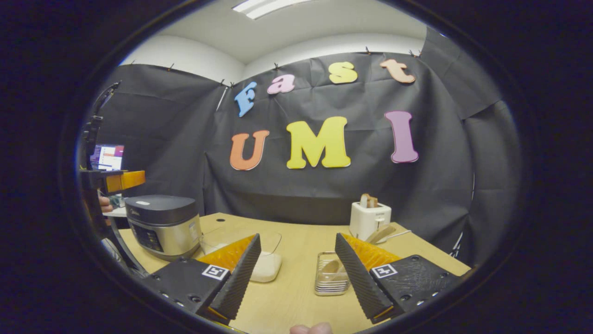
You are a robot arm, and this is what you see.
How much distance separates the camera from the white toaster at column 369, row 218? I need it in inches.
About 18.8 in from the camera.

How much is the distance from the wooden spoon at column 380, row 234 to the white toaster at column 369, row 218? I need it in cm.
roughly 29.4 cm

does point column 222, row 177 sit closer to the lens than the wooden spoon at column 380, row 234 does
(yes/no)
No.

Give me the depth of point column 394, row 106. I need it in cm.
Point column 394, row 106 sits about 60.7 cm away.

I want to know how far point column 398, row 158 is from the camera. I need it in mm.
It's about 609 mm away.

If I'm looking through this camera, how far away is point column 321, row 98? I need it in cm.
Roughly 81.8 cm from the viewpoint.

